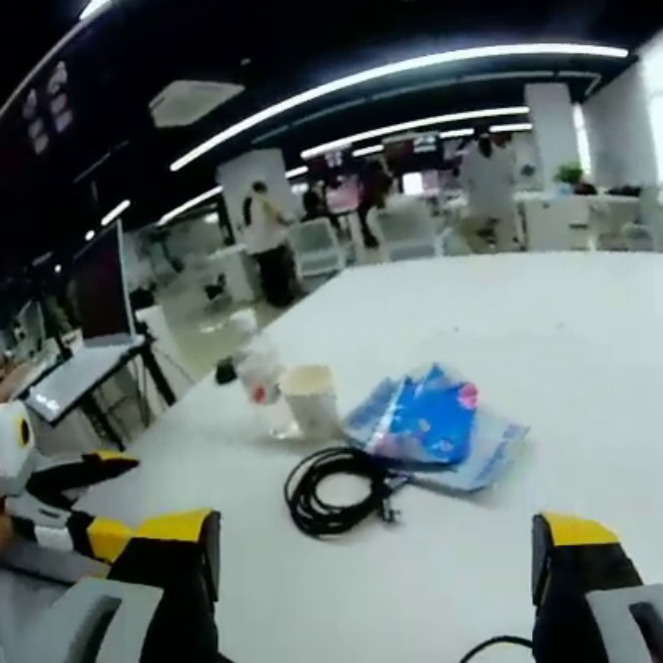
How big is the cup @ (307, 386) along its longest side?
Options: 0.193 m | 0.095 m | 0.390 m
-> 0.095 m
Tell me the distance from the viewpoint to the bottle @ (257, 362).
Options: 0.860 m | 0.400 m
-> 0.400 m
Could you tell me whether the cup @ (307, 386) would fit into a gap 0.037 m wide?
Options: No | Yes
-> No
Camera distance of the cup @ (307, 386)?
Options: 0.412 m | 1.189 m | 0.587 m | 0.835 m
-> 0.412 m
